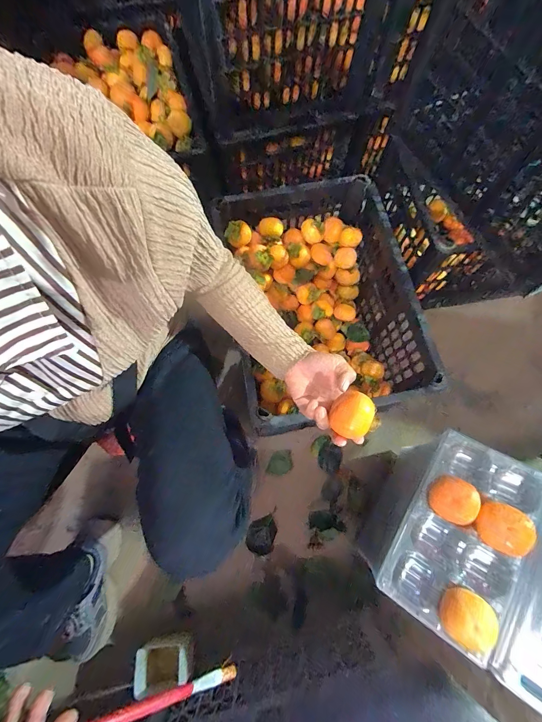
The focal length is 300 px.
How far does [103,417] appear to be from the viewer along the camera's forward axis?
1.414 ft

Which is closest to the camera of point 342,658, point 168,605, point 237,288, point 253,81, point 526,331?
point 237,288

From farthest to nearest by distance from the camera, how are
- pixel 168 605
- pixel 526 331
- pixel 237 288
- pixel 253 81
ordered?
1. pixel 526 331
2. pixel 168 605
3. pixel 253 81
4. pixel 237 288

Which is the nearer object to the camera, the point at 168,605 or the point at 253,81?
the point at 253,81

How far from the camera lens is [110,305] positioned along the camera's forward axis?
25.5 centimetres

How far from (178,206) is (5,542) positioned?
49.1 centimetres

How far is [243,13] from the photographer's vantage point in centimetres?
50.0

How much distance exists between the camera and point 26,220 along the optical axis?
172 millimetres

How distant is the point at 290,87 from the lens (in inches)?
24.84

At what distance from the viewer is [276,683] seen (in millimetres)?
521

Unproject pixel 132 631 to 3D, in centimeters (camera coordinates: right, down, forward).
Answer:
(-29.1, 56.9, 62.3)

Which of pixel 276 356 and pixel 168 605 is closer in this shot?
pixel 276 356

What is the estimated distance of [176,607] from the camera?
0.66m

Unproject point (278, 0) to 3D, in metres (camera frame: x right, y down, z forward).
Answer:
(0.012, -0.601, 0.499)

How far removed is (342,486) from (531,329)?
712mm

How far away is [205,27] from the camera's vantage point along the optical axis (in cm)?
51.1

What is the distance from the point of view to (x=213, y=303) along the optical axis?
1.442 feet

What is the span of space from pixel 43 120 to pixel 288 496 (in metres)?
0.75

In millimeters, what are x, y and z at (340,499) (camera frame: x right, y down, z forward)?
(165, 331, 711)

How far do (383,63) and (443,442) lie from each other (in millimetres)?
799

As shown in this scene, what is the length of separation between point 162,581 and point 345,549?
1.452 ft

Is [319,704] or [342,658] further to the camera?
[342,658]

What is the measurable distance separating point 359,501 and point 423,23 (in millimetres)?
1008
